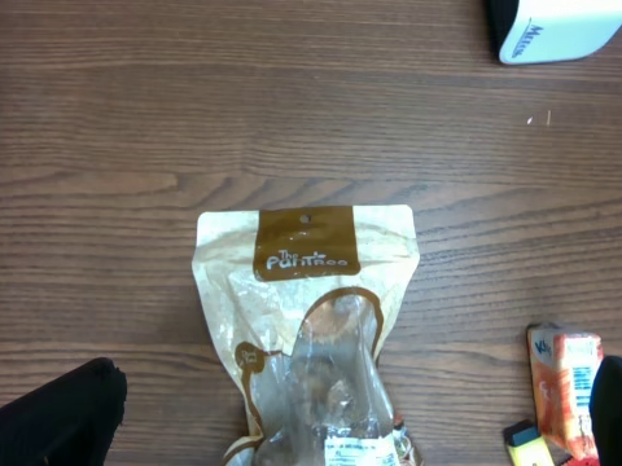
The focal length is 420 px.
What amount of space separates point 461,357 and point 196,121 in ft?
0.868

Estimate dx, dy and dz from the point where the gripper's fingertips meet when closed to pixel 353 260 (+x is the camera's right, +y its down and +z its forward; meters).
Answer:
(0.021, -0.015, 0.184)

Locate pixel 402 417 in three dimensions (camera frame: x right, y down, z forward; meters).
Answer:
(0.065, 0.130, 0.291)

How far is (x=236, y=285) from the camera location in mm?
277

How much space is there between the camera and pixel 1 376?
29.9cm

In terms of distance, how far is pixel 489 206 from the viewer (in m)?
0.314

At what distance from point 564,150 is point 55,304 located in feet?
1.304

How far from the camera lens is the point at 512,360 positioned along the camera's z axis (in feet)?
0.971

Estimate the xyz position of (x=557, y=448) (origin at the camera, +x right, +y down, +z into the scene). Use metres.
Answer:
(0.177, 0.155, 0.286)

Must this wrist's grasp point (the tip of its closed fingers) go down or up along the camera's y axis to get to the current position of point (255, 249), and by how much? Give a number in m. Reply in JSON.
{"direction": "up", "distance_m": 0.023}

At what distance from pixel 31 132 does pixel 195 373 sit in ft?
0.703

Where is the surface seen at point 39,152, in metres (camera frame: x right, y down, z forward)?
(-0.198, -0.059, 0.323)

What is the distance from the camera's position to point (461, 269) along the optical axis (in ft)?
1.006

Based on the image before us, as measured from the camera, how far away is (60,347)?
0.990 feet

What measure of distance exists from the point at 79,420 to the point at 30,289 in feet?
0.882

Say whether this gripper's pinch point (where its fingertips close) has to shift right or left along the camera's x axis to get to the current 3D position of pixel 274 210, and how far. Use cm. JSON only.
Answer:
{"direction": "left", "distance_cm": 3.4}

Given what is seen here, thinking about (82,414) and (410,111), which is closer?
(82,414)

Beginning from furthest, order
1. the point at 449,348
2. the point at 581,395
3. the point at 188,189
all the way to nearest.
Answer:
the point at 188,189 → the point at 449,348 → the point at 581,395

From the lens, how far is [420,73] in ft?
1.087

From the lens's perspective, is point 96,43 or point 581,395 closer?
point 581,395

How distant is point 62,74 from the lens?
1.094 ft

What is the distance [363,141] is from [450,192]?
0.253 feet

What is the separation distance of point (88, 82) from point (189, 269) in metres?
0.165

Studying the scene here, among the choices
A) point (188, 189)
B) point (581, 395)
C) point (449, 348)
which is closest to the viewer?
point (581, 395)

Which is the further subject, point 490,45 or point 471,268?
point 490,45

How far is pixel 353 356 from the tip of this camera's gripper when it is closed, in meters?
0.186

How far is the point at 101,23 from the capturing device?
0.340m
